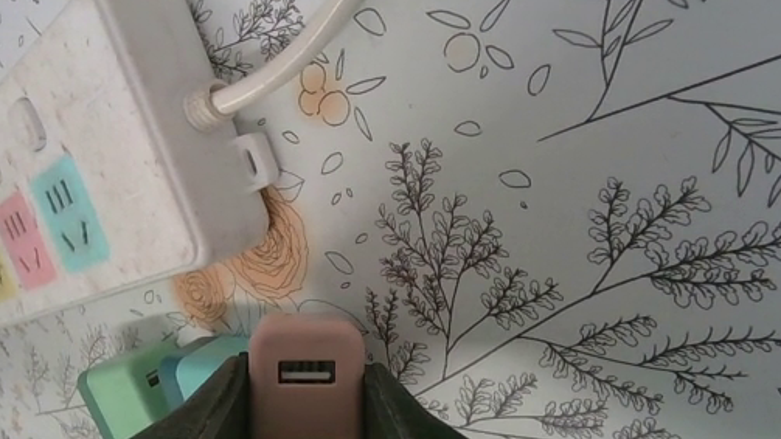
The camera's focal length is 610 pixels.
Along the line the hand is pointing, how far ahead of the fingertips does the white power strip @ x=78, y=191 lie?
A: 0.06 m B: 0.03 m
A
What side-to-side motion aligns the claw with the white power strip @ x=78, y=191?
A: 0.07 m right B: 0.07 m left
B
